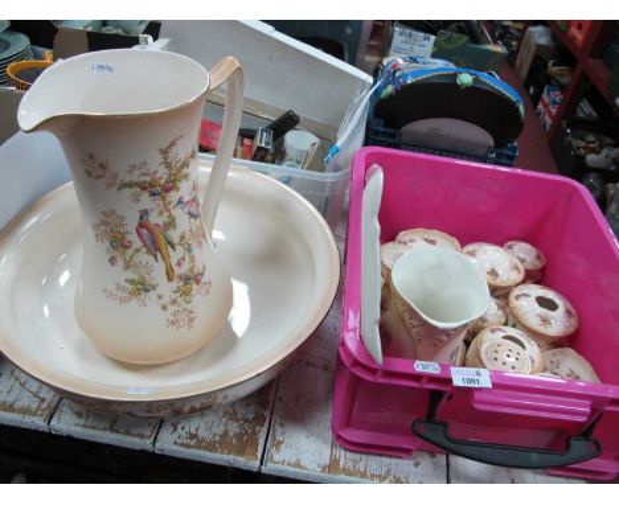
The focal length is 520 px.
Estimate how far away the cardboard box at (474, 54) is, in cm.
117.5
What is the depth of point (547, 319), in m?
0.587
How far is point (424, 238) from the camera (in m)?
0.672
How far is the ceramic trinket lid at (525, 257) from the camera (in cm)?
68.2
